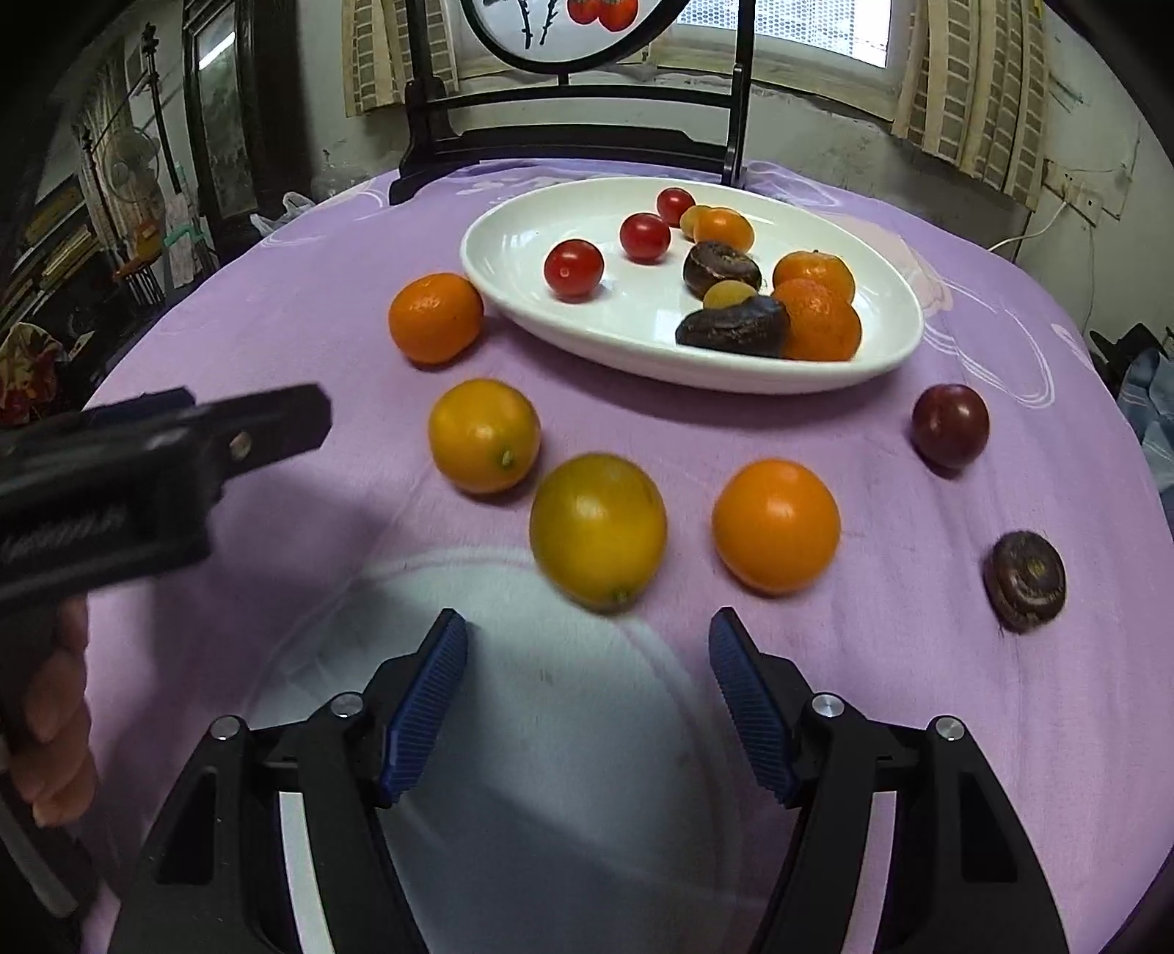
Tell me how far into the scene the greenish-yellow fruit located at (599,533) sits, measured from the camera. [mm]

Its depth is about 109 mm.

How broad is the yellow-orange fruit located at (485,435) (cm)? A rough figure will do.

That'd be about 4 cm.

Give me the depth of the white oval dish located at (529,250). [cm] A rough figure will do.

About 25 cm from the camera.

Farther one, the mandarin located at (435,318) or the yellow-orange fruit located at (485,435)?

My answer is the mandarin.

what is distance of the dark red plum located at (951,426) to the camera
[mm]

I'd say 140 mm.

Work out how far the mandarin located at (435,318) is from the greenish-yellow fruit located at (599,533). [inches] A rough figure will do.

Around 5 in, point to point.

